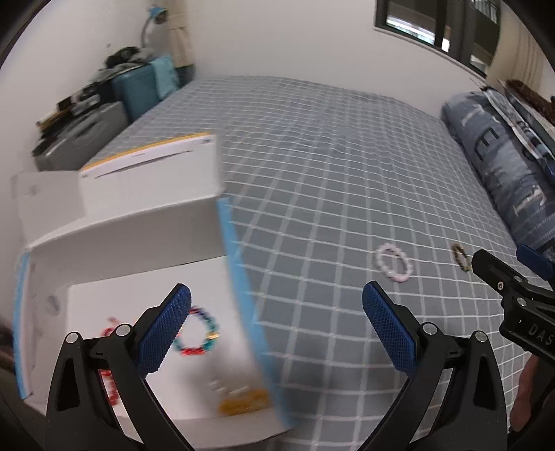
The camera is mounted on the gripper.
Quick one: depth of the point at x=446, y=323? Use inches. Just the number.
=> 9.2
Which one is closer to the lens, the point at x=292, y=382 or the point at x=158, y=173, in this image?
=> point at x=292, y=382
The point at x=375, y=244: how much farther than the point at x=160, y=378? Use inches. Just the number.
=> 6.0
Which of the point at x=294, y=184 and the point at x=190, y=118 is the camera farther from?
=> point at x=190, y=118
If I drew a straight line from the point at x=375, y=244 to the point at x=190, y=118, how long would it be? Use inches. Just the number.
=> 29.4
